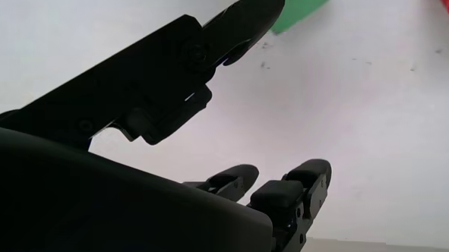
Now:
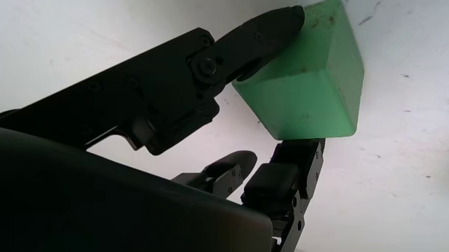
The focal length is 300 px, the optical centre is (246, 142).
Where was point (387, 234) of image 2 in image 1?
[411, 168]
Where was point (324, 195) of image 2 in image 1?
[339, 137]
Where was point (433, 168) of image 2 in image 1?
[414, 56]
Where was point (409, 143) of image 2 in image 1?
[385, 34]
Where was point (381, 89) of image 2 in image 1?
out of view
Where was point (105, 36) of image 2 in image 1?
[130, 22]
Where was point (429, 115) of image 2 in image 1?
out of view
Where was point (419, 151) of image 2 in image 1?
[396, 40]
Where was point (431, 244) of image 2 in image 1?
out of view
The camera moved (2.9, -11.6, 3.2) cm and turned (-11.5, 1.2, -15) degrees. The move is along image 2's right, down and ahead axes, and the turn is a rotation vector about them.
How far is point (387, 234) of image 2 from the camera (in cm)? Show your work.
Match in image 1: (411, 168)
Lens distortion: small
With the camera's turn undone = (411, 168) rotated by (11.5, -1.2, 15) degrees = (397, 149)
Shift in y = 149 - 234 = -85 px
Pixels from centre = 149 - 142 = 7 px
Depth = (focal length * move down - pixels from centre * move ahead) / shift = (300 * (-11.6) - 7 * 3.2) / (-85) = (-3480 - 22.4) / (-85) = -3502.4 / (-85) = 41.2 cm
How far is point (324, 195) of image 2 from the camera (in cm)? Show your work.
Match in image 1: (339, 137)
Lens distortion: small
With the camera's turn undone = (339, 137) rotated by (11.5, -1.2, 15) degrees = (340, 101)
Shift in y = 101 - 195 = -94 px
Pixels from centre = 101 - 142 = -41 px
Depth = (focal length * move down - pixels from centre * move ahead) / shift = (300 * (-11.6) - (-41) * 3.2) / (-94) = (-3480 - (-131.2)) / (-94) = -3348.8 / (-94) = 35.6 cm
